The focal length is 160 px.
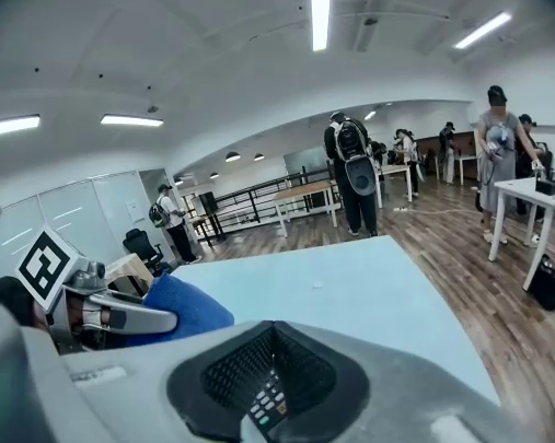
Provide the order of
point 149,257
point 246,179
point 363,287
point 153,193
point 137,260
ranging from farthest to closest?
point 246,179 → point 153,193 → point 149,257 → point 137,260 → point 363,287

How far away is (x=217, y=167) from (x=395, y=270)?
600.8 cm

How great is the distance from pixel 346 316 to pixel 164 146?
17.558ft

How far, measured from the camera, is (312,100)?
9.975 feet

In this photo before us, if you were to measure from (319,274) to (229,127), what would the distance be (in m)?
3.997

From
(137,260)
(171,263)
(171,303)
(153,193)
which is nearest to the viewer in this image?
(171,303)

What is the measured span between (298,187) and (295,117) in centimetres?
151.7

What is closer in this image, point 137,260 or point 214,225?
point 137,260

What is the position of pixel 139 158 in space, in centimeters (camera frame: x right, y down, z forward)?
(-328.5, -160.3, 319.8)

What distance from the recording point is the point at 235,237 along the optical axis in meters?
3.806

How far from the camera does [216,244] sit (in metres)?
3.820

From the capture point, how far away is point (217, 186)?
18.785 feet

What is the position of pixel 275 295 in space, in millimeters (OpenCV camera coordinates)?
(-6, 231, 480)

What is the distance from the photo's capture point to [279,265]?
2.140 ft

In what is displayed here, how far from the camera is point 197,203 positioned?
12.004 feet

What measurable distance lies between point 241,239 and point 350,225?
2347 millimetres

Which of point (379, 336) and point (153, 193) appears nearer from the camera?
point (379, 336)

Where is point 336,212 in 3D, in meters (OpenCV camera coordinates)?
(1.278, -0.201, 3.474)

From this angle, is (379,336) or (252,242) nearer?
(379,336)

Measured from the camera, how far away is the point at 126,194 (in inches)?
109.77

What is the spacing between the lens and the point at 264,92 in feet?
10.257

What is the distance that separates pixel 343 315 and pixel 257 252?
2421 millimetres

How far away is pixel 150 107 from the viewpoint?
1971 millimetres
